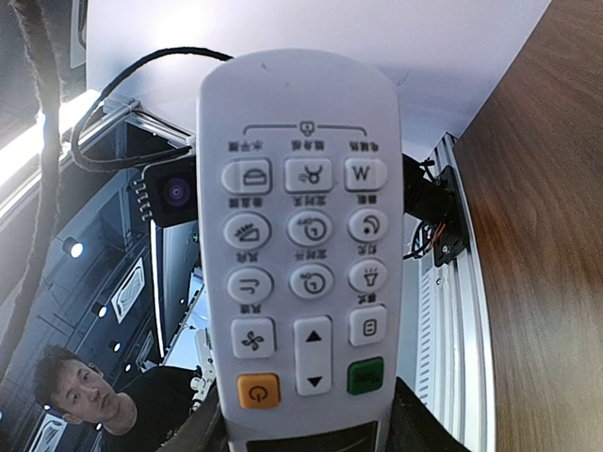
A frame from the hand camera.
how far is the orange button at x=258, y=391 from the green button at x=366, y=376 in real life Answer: Approx. 2.6 cm.
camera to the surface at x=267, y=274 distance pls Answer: Approx. 6.4 cm.
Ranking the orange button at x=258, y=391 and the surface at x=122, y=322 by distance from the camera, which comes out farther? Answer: The surface at x=122, y=322.
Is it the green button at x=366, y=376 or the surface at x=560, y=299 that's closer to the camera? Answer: The green button at x=366, y=376.
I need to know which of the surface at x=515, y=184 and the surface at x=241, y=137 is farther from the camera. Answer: The surface at x=515, y=184.
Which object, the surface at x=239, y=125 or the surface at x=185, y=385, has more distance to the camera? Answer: The surface at x=185, y=385.
